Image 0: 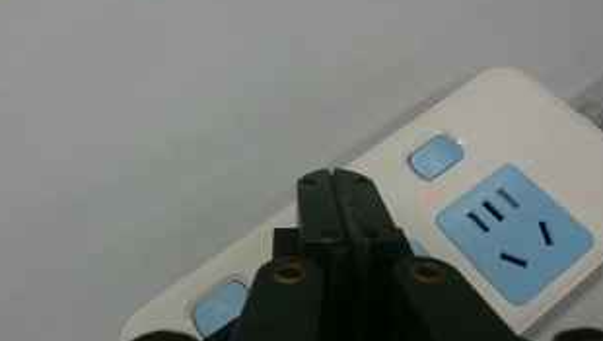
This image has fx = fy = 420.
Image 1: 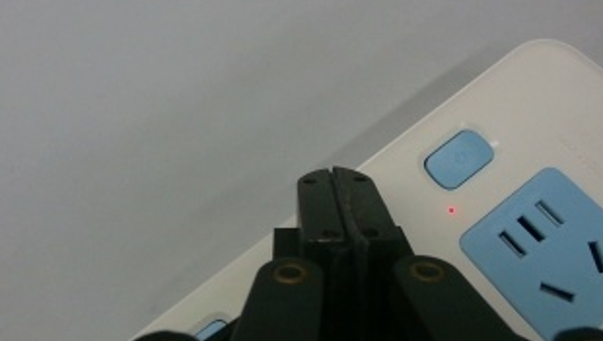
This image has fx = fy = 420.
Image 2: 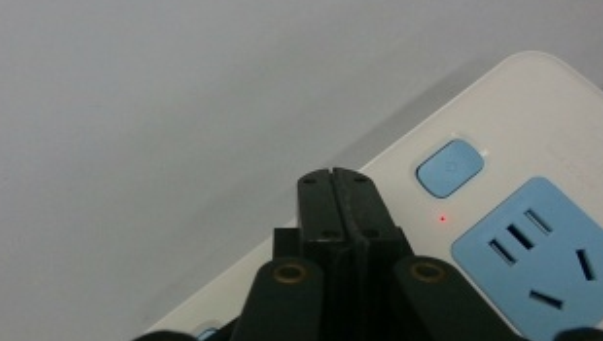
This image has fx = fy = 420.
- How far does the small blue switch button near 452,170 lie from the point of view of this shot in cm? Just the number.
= 12.0
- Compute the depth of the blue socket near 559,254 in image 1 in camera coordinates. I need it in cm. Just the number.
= 10.6
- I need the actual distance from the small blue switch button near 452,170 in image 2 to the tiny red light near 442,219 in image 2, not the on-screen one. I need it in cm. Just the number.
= 1.5
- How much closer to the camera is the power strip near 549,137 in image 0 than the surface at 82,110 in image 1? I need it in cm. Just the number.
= 2.8
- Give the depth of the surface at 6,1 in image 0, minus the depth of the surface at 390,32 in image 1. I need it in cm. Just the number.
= 7.4
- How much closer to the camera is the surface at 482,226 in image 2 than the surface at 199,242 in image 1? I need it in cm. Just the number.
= 3.5
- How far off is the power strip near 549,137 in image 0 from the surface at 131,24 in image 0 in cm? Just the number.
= 20.9
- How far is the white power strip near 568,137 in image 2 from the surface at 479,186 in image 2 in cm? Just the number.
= 3.1
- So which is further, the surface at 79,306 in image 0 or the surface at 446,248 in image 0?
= surface at 79,306 in image 0
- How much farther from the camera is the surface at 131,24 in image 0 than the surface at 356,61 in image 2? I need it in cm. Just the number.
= 5.7
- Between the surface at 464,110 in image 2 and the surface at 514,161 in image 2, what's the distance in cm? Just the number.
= 2.1
